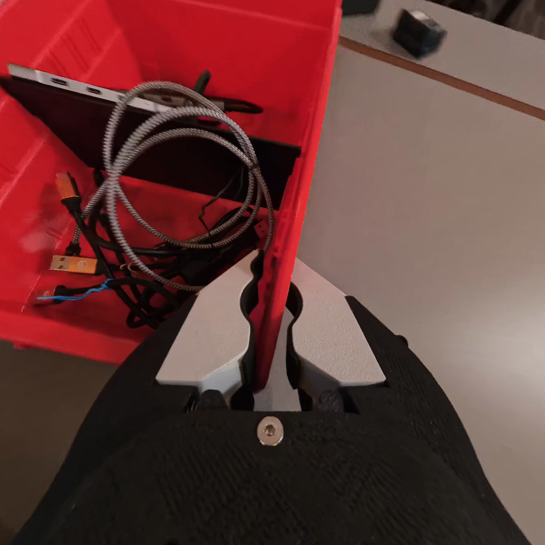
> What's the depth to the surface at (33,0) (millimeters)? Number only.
152
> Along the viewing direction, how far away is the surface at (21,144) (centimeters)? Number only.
16.2
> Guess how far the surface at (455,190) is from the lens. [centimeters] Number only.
24.5
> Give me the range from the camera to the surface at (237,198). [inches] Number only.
8.1
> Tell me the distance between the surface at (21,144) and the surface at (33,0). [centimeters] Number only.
9.2
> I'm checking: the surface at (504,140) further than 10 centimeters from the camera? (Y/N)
Y
